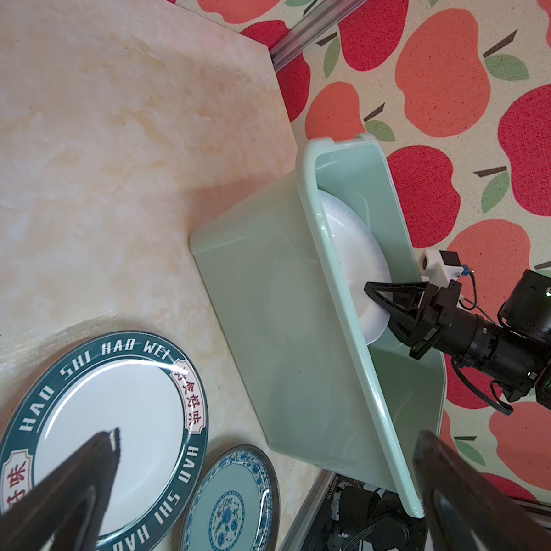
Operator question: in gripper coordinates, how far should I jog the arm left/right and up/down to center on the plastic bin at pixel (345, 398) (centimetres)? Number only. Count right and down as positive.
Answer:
(+7.9, +15.4)
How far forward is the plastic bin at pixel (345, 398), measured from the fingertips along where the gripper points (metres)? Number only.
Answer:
0.154
